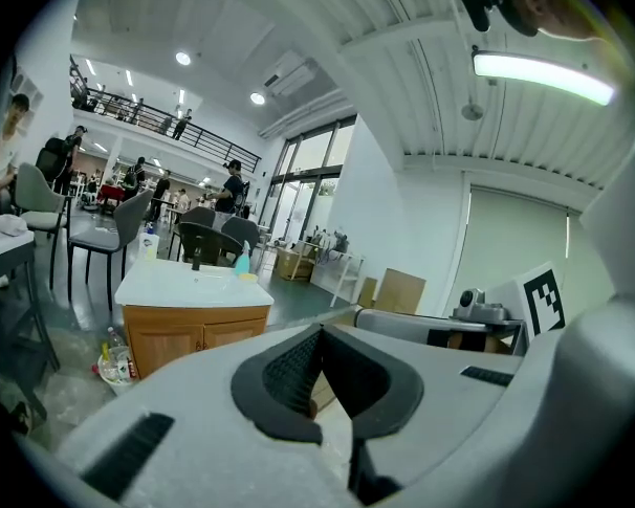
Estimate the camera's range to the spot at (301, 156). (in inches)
187.4 inches.
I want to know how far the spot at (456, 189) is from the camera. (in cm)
182.9 centimeters.
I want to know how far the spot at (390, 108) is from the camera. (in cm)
144.0 centimeters.
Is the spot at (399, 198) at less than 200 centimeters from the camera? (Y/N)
N.
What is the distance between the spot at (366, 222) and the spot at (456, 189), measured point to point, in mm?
1585 millimeters.
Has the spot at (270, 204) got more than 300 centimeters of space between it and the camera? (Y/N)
Y.
